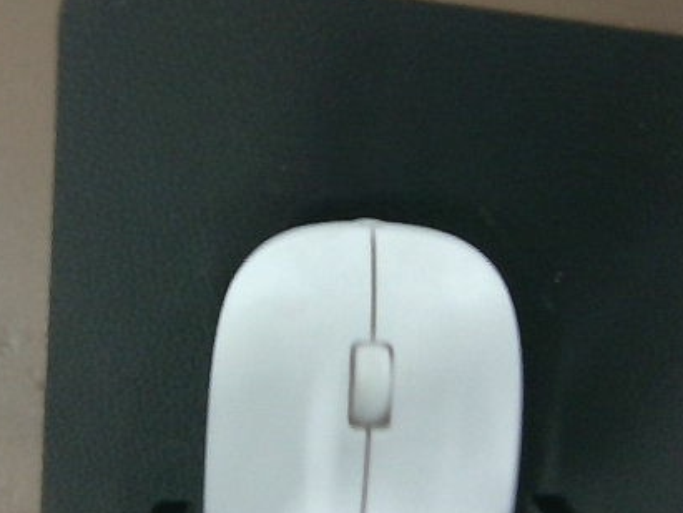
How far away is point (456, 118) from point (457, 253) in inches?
1.02

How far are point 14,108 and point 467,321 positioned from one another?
0.093 meters

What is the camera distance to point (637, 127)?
0.504ft

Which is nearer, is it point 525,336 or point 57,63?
point 57,63

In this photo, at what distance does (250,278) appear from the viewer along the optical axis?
5.65 inches

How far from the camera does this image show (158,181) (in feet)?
0.477

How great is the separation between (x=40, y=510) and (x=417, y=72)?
0.389 feet

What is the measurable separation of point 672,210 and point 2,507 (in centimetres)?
15.1

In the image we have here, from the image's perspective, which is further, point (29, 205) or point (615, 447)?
point (615, 447)

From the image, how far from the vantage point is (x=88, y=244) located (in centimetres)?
14.6

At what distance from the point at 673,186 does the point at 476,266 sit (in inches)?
1.74

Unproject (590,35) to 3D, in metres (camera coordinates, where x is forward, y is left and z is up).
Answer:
(0.148, -0.047, 0.042)

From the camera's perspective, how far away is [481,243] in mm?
156

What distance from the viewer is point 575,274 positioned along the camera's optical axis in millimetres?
159

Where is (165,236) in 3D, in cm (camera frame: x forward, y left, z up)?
(14.8, 3.4, 0.4)

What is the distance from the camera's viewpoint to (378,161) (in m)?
0.150

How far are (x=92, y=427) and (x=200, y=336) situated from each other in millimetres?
30

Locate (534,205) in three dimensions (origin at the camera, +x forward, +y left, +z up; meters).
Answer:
(0.155, -0.038, 0.010)

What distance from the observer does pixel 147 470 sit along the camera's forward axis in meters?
0.160

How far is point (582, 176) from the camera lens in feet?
0.507
